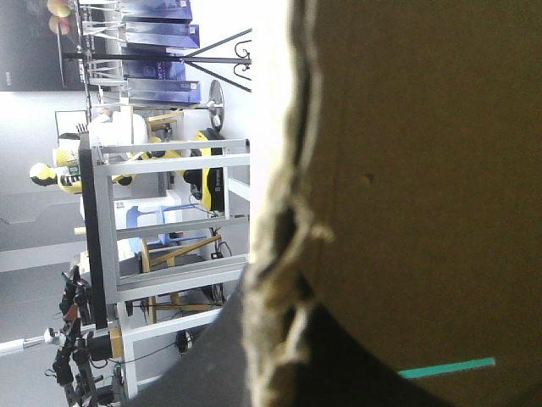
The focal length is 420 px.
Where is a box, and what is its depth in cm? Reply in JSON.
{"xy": [161, 34], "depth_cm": 207.0}
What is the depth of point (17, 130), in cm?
466.0
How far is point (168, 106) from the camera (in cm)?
224.7
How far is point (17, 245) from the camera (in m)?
4.54
